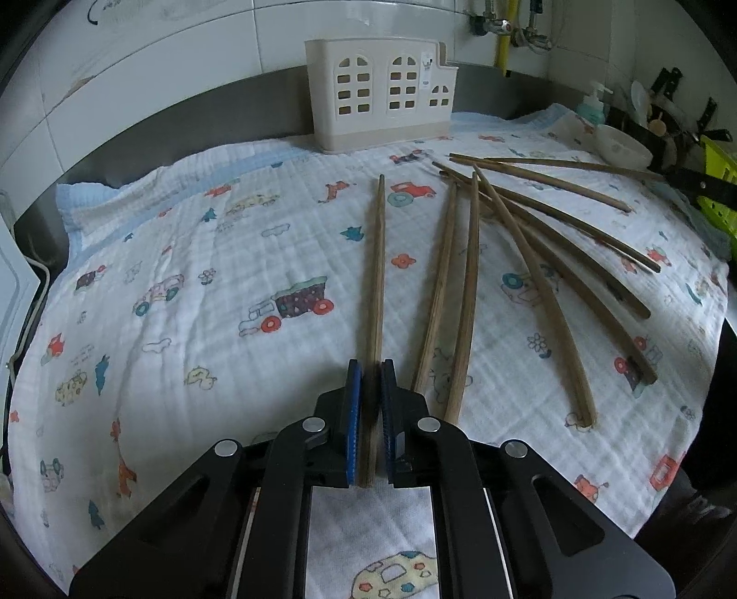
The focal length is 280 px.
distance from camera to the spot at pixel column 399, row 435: 7.3 cm.
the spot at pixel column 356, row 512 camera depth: 8.7 cm.
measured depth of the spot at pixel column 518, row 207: 20.2 cm.
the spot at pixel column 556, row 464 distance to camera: 9.0 cm.
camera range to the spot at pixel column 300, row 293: 16.0 cm.
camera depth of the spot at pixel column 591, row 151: 36.3 cm.
